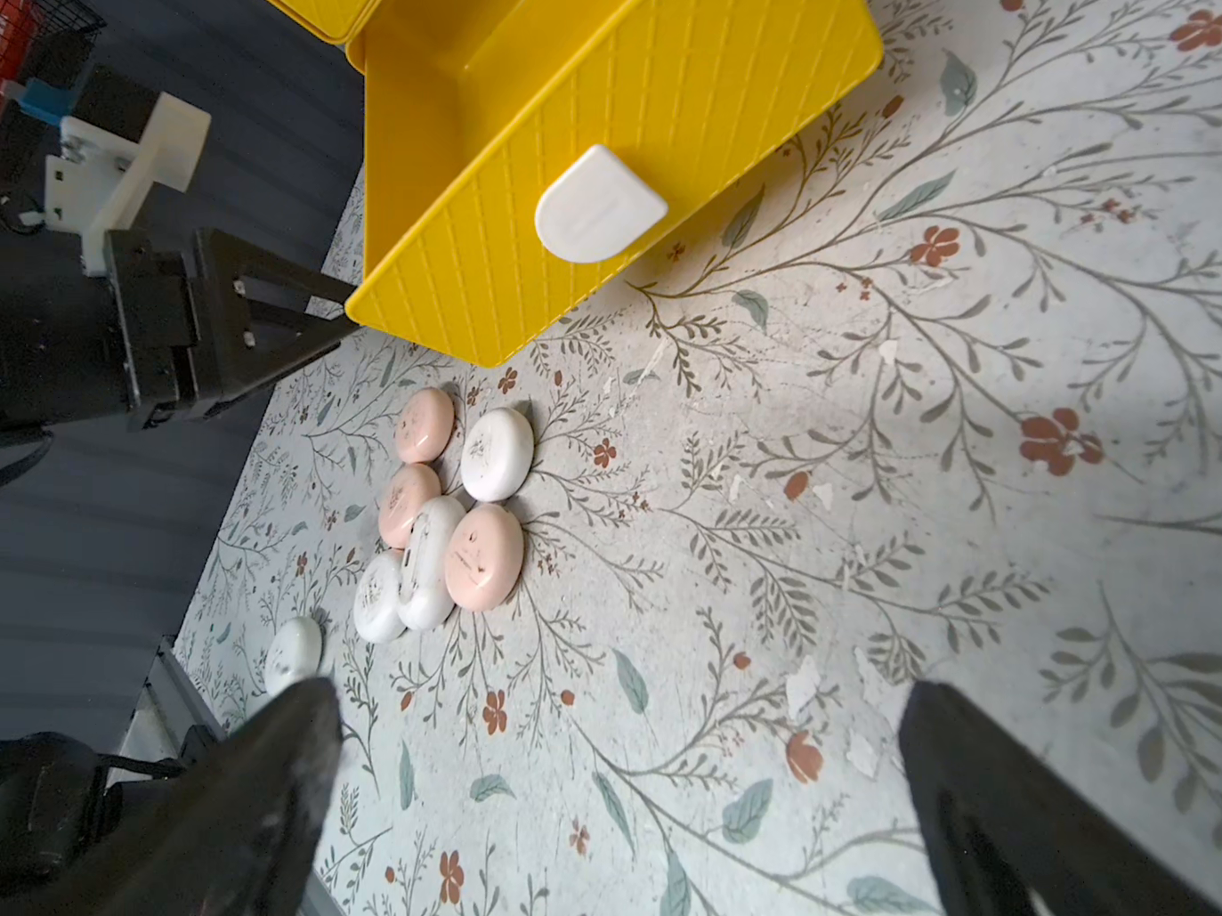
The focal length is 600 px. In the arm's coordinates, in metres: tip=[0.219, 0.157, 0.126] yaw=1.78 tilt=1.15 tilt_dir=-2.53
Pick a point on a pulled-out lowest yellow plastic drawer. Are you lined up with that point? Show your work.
Pulled-out lowest yellow plastic drawer: at (612, 39)
Going straight down, the gripper lands at: (903, 731)
Error right in the image ≈ 0.005 m (as if seen from straight overhead; perspective puts the point's pixel left of the landing spot)
Error up in the image ≈ 0.145 m
Image right, in the arm's axes = (cos(yaw), sin(yaw)) = (cos(1.78), sin(1.78)) = (-0.208, 0.978)
Image up, in the arm's axes = (-sin(yaw), cos(yaw)) = (-0.978, -0.208)
Move = error right × image right + error up × image up = 0.005 × (-0.208, 0.978) + 0.145 × (-0.978, -0.208) = (-0.143, -0.025) m
New position = tip + move = (0.219, 0.157) + (-0.143, -0.025) = (0.076, 0.132) m
Distance to move = √((-0.143)² + (-0.025)²) = 0.145 m
Lined up (within 0.02 m)? 0.145 ≥ 0.02, so no
